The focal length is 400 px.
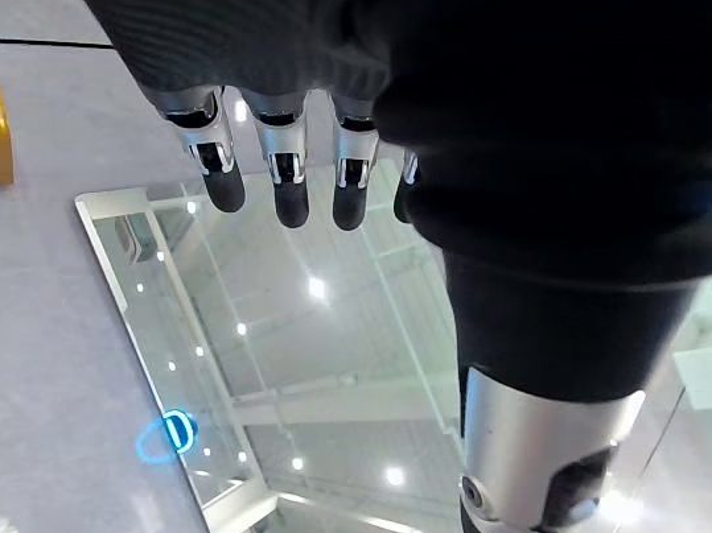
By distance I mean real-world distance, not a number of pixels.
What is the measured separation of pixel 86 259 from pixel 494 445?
0.491 meters

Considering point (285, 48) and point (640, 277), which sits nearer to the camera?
point (640, 277)

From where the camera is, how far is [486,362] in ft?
0.229

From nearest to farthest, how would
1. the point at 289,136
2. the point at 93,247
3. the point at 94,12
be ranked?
the point at 94,12
the point at 289,136
the point at 93,247

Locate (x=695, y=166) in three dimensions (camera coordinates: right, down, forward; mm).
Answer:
(40, -12, 46)

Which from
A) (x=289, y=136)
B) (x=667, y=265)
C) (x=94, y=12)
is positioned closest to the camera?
(x=667, y=265)

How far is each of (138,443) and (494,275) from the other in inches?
18.68

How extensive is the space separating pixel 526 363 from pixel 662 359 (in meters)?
0.023

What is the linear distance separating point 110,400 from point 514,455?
0.458m

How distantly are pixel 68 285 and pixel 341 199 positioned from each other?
1.267 ft

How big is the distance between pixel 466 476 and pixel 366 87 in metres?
0.084

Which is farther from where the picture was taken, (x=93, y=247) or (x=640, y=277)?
(x=93, y=247)

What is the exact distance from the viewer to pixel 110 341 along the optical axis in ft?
1.416

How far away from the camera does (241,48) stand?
7.6cm

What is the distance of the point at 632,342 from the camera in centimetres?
5.8

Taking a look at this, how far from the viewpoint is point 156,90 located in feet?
0.312

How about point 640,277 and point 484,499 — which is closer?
point 640,277

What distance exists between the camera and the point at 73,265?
1.416ft

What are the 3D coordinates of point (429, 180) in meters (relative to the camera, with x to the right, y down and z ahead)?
(0.011, -0.013, 0.062)

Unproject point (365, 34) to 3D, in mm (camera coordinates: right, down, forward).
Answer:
(1, -36, 62)

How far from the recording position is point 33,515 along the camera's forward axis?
1.149ft

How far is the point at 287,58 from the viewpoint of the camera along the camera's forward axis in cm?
7.6

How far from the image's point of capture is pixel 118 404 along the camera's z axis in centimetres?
41.8
